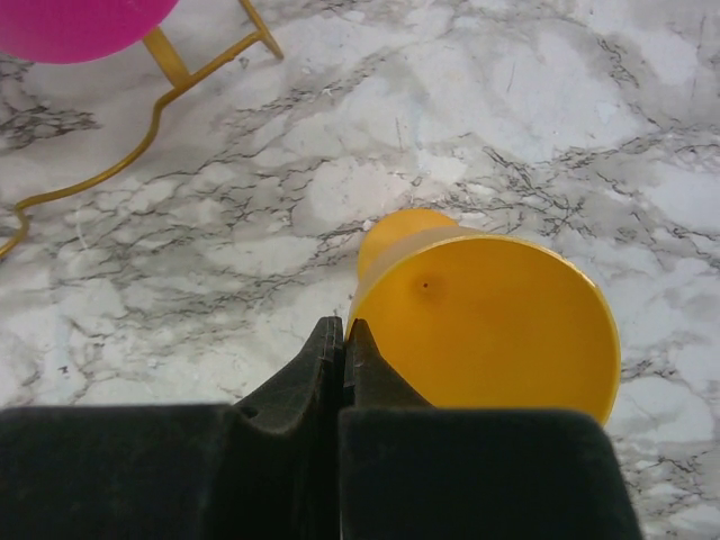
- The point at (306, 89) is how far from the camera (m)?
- The camera is 0.290 m from the point at (306, 89).
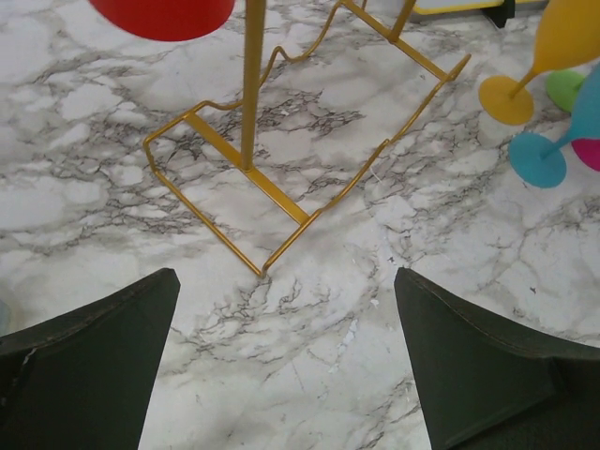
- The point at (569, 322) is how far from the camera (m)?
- The camera is 0.368 m from the point at (569, 322).
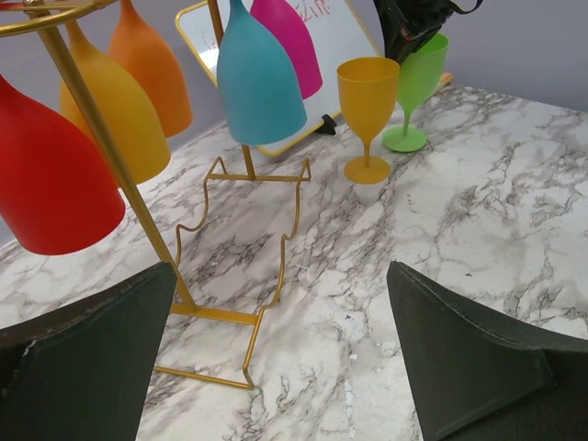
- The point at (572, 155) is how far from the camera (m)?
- The camera is 0.553 m from the point at (572, 155).
